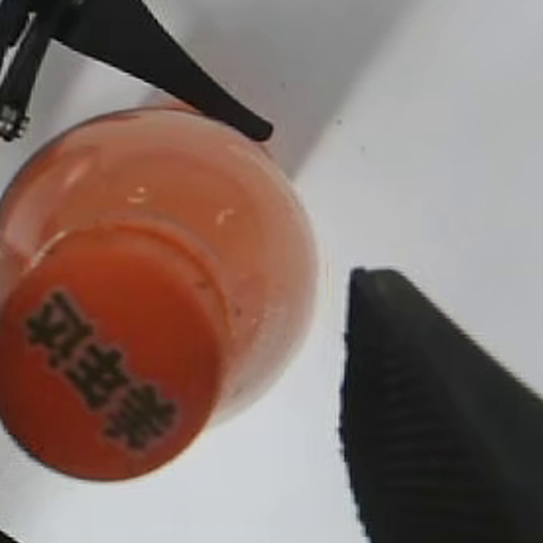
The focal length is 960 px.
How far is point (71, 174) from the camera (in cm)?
16.1
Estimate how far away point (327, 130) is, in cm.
35.0
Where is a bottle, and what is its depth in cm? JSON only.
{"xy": [154, 260], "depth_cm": 11.6}
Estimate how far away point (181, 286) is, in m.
0.114
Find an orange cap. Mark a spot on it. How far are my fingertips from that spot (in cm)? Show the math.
Where the fingertips would meet: at (164, 349), depth ≈ 12.1 cm
Orange cap: at (111, 331), depth ≈ 11.3 cm
Forward = object depth - fingertip depth = 11.3 - 12.1 = -0.8 cm
Right of the fingertips ≈ -0.6 cm
Down from the fingertips ≈ -0.4 cm
Distance = √(forward² + right² + down²) = √((-0.8)² + (-0.6)² + (-0.4)²) = 1.1 cm
